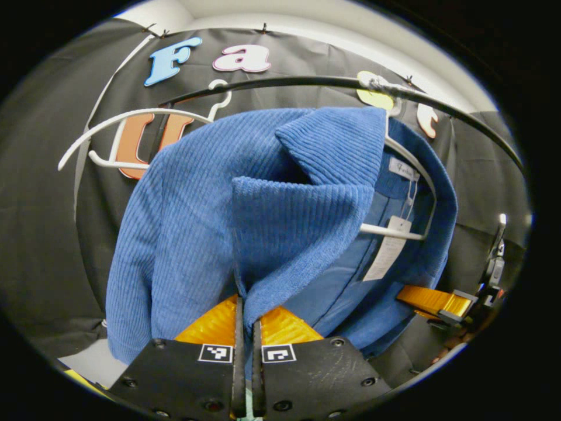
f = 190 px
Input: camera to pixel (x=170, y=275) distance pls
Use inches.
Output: About 4.2 inches.
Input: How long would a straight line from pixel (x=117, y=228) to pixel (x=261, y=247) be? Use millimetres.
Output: roughly 689 millimetres
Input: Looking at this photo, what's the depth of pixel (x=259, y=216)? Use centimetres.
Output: Approximately 9.2 centimetres.
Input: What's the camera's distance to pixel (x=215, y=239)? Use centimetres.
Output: Roughly 11.1 centimetres.
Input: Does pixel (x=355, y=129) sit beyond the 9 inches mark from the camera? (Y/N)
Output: N
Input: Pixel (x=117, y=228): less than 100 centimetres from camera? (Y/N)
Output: Y
